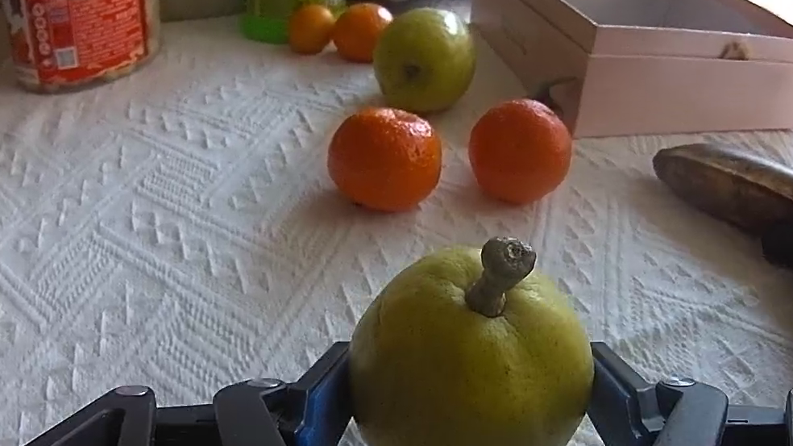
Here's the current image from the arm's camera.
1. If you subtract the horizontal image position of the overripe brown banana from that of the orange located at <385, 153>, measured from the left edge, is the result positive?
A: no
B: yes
A
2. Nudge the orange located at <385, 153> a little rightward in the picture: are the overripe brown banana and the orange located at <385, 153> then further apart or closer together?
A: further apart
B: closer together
B
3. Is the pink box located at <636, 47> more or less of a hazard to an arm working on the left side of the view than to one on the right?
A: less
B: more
A
